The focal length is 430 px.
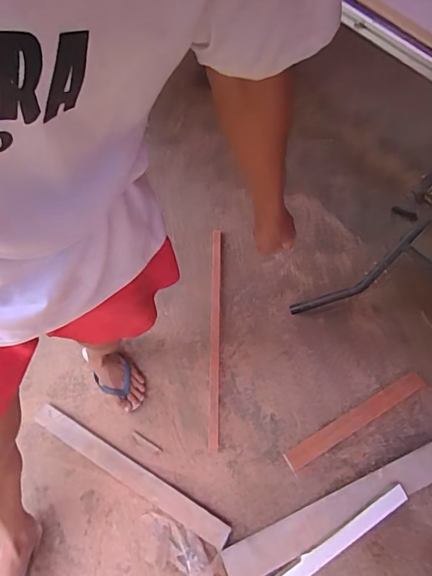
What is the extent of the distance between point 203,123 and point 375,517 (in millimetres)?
1516

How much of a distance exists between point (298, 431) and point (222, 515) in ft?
1.024

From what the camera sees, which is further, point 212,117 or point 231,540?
point 212,117

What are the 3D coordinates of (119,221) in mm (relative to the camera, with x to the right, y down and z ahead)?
(-105, -72, 469)

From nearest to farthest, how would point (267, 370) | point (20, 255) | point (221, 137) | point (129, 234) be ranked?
1. point (20, 255)
2. point (129, 234)
3. point (267, 370)
4. point (221, 137)

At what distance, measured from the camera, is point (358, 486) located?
43.49 inches

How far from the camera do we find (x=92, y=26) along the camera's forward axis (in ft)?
0.705

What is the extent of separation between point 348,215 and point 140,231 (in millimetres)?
1462

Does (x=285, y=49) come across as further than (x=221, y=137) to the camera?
No

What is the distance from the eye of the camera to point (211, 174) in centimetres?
176.0

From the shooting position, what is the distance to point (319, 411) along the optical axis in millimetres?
1285

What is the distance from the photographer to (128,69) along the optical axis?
26.2 centimetres

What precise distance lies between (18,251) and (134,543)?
958 mm

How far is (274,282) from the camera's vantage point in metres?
1.498

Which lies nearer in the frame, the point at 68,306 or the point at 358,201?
the point at 68,306

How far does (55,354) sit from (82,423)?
0.726 feet

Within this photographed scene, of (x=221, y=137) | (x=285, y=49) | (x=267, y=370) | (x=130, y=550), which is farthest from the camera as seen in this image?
(x=221, y=137)

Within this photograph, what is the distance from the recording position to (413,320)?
1.498 metres

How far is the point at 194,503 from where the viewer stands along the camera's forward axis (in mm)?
1113

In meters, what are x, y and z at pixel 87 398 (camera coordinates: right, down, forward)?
(-0.370, 0.319, 1.240)

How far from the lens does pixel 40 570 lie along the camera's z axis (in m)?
1.042

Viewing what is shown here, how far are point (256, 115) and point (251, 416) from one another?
37.90 inches

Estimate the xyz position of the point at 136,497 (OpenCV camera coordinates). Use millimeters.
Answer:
(-204, 539, 1102)
